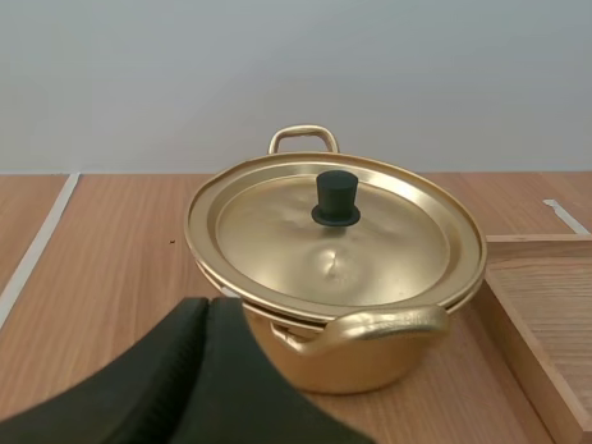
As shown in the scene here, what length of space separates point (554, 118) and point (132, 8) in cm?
40.8

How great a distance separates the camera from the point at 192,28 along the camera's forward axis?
410 millimetres

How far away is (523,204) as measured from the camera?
1.538 ft

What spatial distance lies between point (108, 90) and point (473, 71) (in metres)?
0.33

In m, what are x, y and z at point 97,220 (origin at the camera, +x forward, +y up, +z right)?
(0.408, 0.001, -0.166)

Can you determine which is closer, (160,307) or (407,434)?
(407,434)

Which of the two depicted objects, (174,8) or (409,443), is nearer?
(409,443)

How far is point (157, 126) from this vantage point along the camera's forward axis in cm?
45.6

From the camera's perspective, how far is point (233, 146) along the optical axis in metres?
0.48

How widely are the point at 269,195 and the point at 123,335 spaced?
4.93 inches

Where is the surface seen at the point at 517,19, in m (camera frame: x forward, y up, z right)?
(0.437, 0.178, 0.194)

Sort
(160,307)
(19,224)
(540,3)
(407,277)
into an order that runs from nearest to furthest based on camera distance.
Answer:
1. (407,277)
2. (160,307)
3. (19,224)
4. (540,3)

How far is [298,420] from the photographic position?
6.6 cm

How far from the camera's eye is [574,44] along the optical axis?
0.46 metres

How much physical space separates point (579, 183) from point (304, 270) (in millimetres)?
383

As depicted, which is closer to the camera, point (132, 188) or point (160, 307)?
point (160, 307)

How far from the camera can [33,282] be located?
339mm

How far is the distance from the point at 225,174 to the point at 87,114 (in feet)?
0.65

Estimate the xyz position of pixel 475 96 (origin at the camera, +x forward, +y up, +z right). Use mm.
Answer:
(473, 119, 168)

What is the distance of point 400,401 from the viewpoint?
278 mm

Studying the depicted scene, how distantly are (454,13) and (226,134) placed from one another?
229 mm

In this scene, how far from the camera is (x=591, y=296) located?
0.35 metres

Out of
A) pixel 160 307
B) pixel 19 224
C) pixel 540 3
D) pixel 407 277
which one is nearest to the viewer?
pixel 407 277
